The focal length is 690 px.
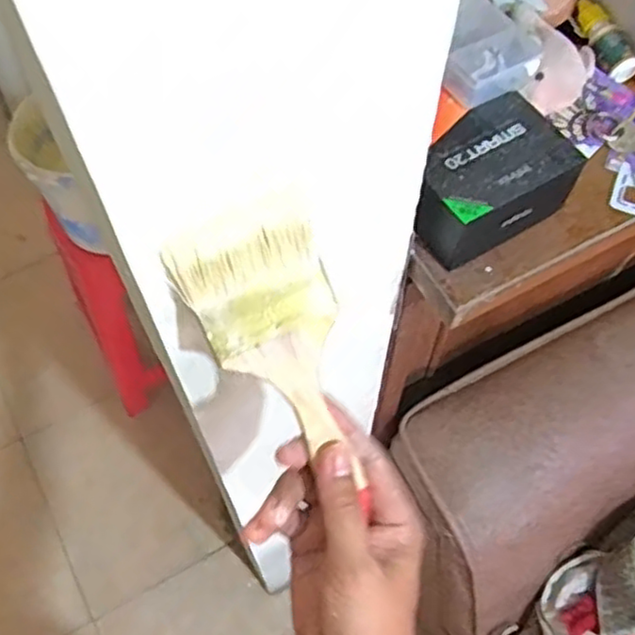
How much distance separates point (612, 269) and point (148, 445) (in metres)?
0.936

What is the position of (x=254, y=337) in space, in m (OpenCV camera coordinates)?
(-0.032, 0.010, 0.346)

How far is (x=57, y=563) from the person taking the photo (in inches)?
50.12

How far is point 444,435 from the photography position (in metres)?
0.716

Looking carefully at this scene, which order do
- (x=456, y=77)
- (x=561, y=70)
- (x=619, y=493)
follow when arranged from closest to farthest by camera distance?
1. (x=456, y=77)
2. (x=561, y=70)
3. (x=619, y=493)

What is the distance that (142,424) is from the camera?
1396 mm

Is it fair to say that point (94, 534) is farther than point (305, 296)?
Yes

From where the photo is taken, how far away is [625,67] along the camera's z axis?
0.509 metres

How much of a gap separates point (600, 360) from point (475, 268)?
36.4 cm

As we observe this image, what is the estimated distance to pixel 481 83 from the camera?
44.0 cm

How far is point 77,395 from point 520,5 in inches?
46.17

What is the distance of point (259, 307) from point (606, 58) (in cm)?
34.6

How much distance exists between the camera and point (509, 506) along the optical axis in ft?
2.238

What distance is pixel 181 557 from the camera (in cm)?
128.5

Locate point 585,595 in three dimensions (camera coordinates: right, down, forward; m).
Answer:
(0.317, 0.329, 0.819)

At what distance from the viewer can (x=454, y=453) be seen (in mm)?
710

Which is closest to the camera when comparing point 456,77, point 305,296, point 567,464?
point 305,296

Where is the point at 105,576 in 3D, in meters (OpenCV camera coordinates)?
(-0.394, 0.480, 1.263)

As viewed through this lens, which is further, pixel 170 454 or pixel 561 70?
pixel 170 454

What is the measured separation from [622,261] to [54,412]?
1.107 meters

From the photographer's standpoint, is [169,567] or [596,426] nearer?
[596,426]

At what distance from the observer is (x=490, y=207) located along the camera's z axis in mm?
408

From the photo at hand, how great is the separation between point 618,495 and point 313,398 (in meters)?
0.577
